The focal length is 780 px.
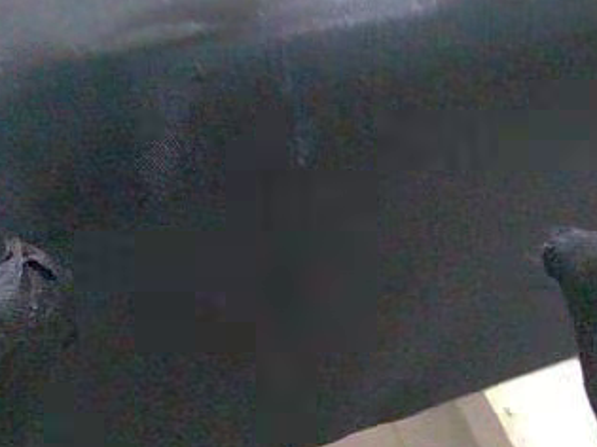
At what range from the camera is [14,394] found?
0.084m

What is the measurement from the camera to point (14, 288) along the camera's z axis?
0.085 m

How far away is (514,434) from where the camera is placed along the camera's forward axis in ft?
2.513

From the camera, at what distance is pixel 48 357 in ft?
0.306
